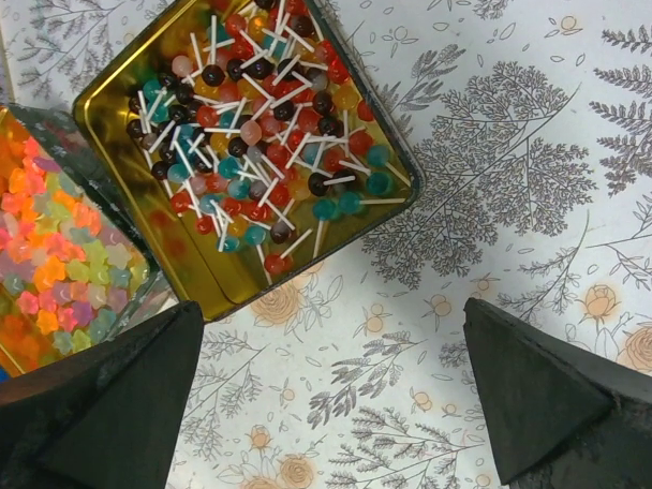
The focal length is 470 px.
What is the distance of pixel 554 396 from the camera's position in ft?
0.285

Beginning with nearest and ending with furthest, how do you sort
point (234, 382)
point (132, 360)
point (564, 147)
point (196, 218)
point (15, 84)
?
point (132, 360), point (564, 147), point (196, 218), point (234, 382), point (15, 84)

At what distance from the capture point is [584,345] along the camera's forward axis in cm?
27.9

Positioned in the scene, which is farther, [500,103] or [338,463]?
[338,463]

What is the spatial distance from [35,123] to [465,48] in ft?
0.962

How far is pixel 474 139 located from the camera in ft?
0.929

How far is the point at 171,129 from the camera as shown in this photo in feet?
1.077

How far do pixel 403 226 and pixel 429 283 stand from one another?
1.62 inches

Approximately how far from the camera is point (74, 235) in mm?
377

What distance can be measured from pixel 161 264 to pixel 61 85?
0.190 meters

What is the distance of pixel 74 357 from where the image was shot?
9.8 centimetres

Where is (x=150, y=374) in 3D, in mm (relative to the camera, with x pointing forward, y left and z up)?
(110, 41, -31)

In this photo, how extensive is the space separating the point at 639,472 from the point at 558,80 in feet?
0.835

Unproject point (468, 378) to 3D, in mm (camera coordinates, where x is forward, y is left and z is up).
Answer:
(304, -95, -89)

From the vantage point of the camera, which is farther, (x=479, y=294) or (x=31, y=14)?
(x=31, y=14)

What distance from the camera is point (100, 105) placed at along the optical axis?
31.3 cm

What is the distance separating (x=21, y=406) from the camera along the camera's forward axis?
68 millimetres

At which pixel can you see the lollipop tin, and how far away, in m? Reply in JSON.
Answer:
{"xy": [196, 272], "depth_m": 0.314}
